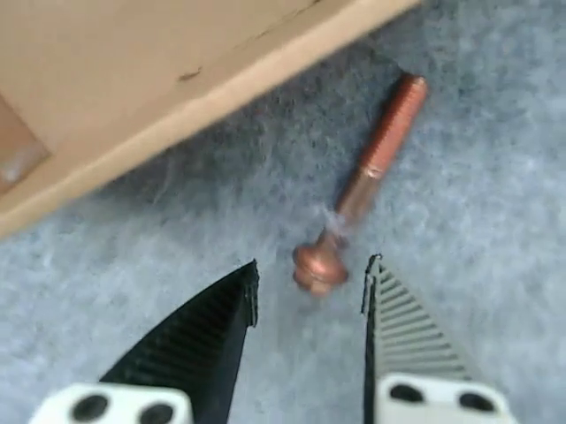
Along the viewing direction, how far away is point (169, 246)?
6.0 in
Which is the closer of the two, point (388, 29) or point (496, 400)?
point (496, 400)
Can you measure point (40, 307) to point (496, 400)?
6.9 in
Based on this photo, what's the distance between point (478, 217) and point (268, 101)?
3.2 in
